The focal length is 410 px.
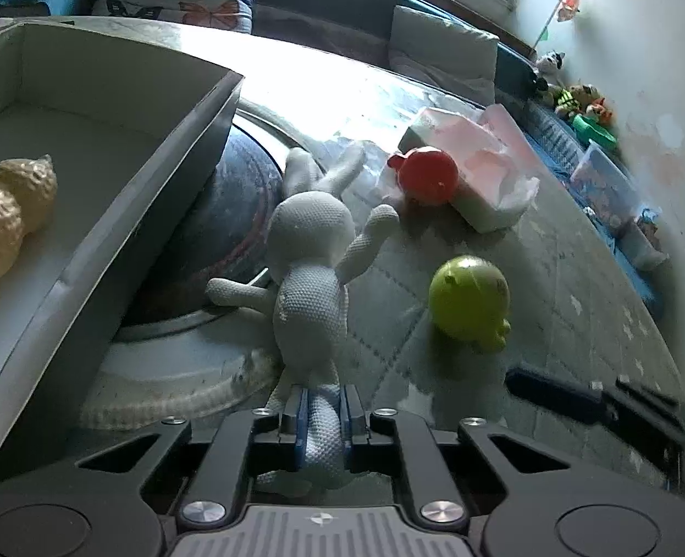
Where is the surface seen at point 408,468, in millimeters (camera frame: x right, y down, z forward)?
(13, 37, 73)

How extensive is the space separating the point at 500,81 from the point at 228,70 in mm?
2164

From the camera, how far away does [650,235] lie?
1.448m

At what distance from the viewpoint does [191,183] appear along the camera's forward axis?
20.1cm

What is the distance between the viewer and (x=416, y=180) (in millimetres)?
302

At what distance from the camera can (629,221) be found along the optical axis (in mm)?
1462

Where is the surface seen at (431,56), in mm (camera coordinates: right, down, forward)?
(423, -1032, 1674)

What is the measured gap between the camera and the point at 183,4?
1109 mm

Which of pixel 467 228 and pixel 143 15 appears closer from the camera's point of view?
pixel 467 228

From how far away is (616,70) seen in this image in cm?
163.7

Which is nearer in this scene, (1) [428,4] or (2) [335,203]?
(2) [335,203]

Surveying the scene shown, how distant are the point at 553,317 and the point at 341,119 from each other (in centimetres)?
27.1

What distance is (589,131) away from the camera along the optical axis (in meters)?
1.662

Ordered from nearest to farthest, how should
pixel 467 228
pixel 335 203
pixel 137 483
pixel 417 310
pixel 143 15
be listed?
pixel 137 483 < pixel 335 203 < pixel 417 310 < pixel 467 228 < pixel 143 15

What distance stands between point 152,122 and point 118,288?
15.8 centimetres

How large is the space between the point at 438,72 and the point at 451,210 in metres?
1.663

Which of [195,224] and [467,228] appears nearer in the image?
[195,224]

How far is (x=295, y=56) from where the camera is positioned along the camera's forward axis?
46.5 cm

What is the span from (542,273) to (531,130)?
2.030 meters

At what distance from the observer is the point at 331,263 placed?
18.8 centimetres

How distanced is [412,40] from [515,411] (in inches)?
73.07

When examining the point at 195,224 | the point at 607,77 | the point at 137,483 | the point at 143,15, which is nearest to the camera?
the point at 137,483

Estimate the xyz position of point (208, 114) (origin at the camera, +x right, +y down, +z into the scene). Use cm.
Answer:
(-6.3, -7.9, 17.6)
